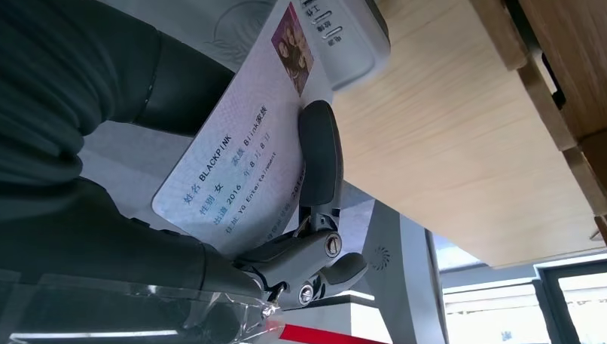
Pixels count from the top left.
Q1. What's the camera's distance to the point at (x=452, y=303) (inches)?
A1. It's about 138.2 in away.

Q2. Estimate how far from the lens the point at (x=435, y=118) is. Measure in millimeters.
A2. 221 mm.

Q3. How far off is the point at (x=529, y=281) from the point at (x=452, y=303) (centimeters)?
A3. 83.0 cm or so.

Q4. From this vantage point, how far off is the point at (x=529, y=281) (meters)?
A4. About 2.983 m.

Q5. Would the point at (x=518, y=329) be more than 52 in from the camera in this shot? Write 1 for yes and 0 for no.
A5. 1

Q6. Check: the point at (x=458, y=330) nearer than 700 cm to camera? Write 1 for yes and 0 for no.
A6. 1

